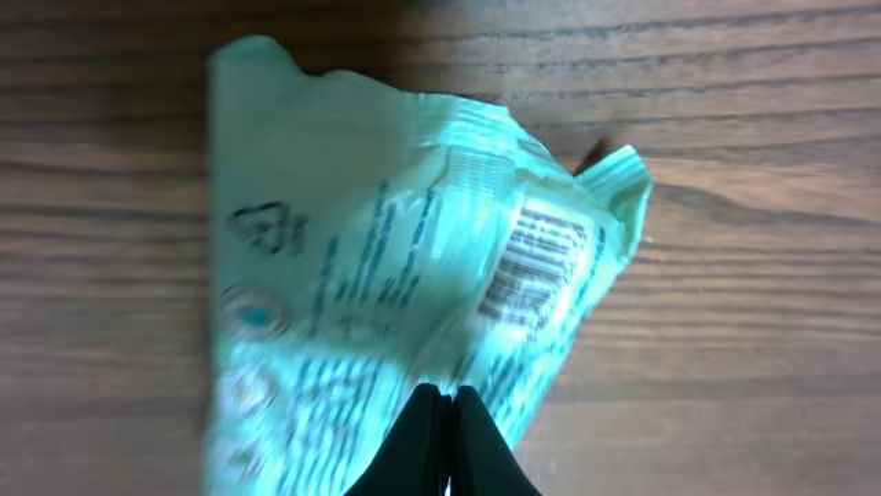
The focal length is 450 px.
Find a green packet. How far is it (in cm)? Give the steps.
Position in the image: (420, 255)
Endpoints: (212, 264), (621, 270)
Apparent size = √((621 − 212)² + (270 − 264)²) = 409 px
Real size ≈ 7.8 cm
Distance = focal length × real size / apparent size = 450 × 7.8 / 409 = 8.6 cm
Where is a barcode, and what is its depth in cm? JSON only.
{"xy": [545, 248], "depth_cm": 8.3}
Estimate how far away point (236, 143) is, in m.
0.075
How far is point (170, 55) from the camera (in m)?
0.077
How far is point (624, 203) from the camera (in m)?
0.094
